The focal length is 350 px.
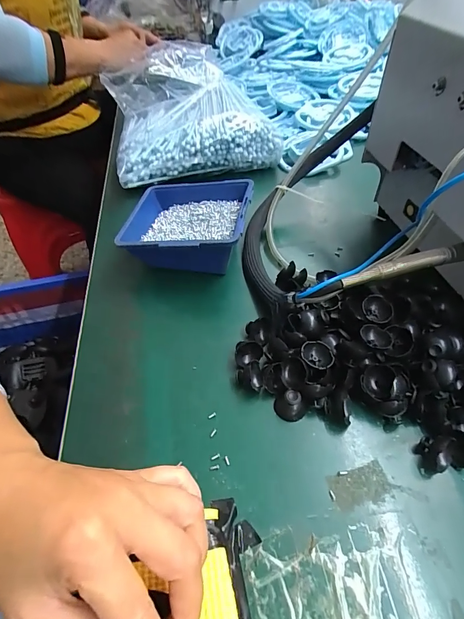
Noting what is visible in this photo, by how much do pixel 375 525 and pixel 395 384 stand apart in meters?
0.10

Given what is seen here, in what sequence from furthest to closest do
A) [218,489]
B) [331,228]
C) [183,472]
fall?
[331,228] → [218,489] → [183,472]

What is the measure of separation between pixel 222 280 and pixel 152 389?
15.3cm

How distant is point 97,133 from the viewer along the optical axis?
1.03 meters

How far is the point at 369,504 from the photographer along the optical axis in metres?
0.25

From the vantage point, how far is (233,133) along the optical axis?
522 mm

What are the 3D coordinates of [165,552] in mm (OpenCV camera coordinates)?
(-31, 112, 160)

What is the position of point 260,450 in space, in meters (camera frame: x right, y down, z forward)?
(0.022, 0.111, 0.274)

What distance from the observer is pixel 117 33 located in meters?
0.91

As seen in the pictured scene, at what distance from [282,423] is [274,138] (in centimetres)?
44.7

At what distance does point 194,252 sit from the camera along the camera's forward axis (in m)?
0.37

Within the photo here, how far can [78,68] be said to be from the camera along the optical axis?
724 mm

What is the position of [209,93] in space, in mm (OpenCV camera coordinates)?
(-42, -406, 653)

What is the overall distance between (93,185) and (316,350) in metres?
0.95

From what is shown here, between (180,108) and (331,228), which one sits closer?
(331,228)

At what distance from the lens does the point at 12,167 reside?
1017 mm

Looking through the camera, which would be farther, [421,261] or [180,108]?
[180,108]

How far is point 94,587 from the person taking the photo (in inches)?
5.61

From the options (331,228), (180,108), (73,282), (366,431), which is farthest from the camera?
(73,282)

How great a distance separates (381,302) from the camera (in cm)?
32.0

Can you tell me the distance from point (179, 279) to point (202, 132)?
26.2 cm

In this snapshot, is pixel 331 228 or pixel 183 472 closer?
pixel 183 472

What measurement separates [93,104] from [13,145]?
0.27 m
